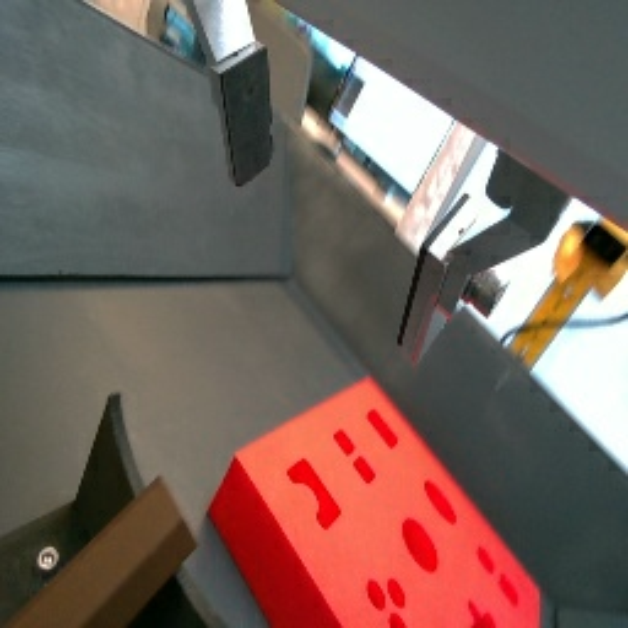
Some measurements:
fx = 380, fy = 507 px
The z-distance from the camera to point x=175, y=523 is 7 inches.
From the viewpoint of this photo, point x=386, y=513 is 12 inches away.
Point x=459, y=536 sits 14 inches from the camera.
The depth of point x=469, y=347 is 21 inches.
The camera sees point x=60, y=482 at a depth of 9 inches.
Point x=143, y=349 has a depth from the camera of 14 inches.
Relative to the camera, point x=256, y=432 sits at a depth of 14 inches.
